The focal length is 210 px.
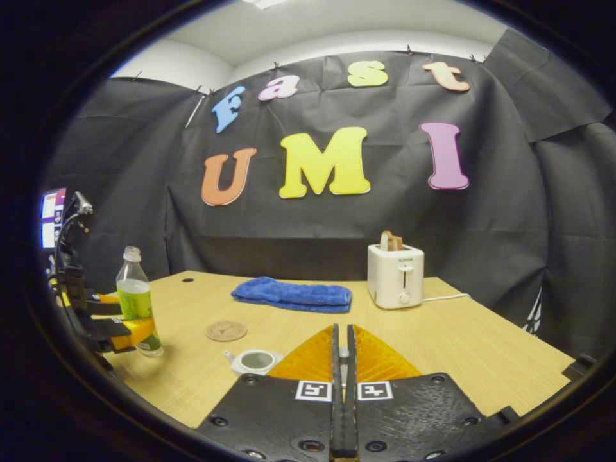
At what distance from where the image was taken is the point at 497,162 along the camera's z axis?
480 millimetres

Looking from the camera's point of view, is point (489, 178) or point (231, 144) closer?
point (489, 178)

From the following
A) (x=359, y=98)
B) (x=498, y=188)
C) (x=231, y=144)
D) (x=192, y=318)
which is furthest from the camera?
(x=231, y=144)

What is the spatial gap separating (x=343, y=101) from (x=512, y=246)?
3.266 feet

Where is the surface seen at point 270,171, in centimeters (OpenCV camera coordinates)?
(-16.9, -29.0, 84.0)

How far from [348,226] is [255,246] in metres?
0.394

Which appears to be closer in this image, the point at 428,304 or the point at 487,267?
the point at 428,304

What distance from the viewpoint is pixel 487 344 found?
7.77 inches

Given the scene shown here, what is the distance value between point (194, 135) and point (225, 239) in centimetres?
84.6

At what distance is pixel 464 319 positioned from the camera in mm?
313

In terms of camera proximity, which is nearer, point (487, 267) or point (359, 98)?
point (487, 267)

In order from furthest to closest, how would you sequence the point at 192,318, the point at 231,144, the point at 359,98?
the point at 231,144 > the point at 359,98 > the point at 192,318

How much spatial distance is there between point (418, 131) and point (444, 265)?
59.4cm

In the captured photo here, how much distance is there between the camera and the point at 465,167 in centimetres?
53.6

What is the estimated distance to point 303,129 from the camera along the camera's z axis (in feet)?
2.622

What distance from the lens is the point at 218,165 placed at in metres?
0.948

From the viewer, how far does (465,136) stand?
1.707ft

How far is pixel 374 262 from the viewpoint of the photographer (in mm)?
522

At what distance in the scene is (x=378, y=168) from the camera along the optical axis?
680 millimetres

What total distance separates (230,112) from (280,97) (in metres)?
0.343

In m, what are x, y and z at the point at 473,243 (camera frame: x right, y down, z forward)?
(0.585, 0.048, 0.553)

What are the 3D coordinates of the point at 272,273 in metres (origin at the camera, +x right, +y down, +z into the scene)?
(-0.150, 0.192, 0.815)

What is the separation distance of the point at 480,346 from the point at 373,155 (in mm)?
739
